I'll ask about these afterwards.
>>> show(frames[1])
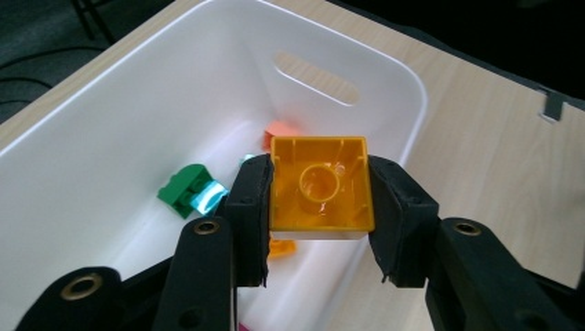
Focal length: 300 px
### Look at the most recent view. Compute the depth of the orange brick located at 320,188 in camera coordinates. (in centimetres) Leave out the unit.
9.4

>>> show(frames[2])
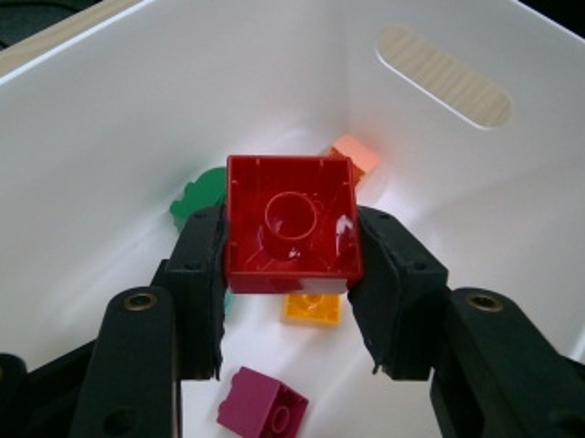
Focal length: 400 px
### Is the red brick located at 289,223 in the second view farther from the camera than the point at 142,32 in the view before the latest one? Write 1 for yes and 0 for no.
0

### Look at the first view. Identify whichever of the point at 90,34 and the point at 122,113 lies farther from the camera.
point at 90,34

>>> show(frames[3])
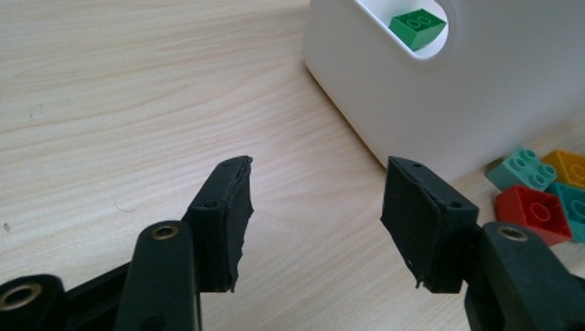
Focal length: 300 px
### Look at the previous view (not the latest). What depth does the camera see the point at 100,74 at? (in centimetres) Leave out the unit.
15.1

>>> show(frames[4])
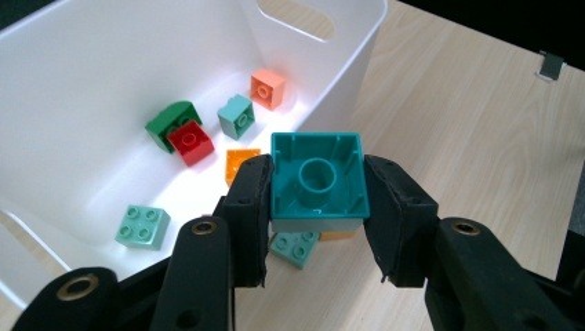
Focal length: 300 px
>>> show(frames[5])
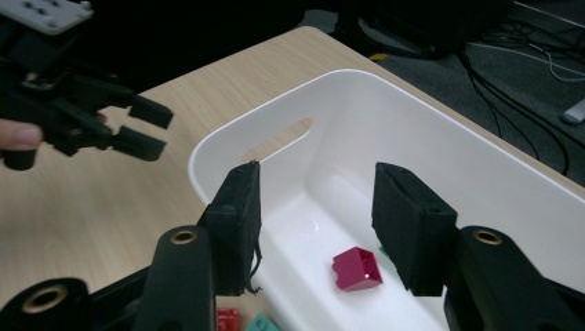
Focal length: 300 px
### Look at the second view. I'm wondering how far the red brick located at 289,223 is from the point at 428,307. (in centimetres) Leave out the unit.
3.9

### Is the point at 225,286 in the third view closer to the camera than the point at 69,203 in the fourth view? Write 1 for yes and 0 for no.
1

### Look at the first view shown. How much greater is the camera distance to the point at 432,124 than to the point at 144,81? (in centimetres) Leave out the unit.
15.3

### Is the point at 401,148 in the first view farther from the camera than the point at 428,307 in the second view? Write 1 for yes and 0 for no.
1

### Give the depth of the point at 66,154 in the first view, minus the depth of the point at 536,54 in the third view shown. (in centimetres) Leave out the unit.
7.4

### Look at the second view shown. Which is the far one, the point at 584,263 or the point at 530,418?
point at 584,263

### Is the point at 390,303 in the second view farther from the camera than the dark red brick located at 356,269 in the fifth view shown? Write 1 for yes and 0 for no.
0

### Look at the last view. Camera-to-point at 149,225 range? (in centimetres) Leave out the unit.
33.6

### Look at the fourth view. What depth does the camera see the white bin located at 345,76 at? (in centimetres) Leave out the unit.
17.5

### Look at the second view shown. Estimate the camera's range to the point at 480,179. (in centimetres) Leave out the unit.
24.9

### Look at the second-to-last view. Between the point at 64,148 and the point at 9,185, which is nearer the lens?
point at 9,185

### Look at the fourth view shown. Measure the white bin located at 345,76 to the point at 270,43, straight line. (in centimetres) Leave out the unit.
16.3

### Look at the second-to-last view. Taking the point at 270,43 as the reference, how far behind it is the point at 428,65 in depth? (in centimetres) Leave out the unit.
7.0

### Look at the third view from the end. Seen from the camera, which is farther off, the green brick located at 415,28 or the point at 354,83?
green brick located at 415,28

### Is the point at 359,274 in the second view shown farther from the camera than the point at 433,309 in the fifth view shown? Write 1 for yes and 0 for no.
0

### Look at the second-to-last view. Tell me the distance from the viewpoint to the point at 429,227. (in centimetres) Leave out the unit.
7.0

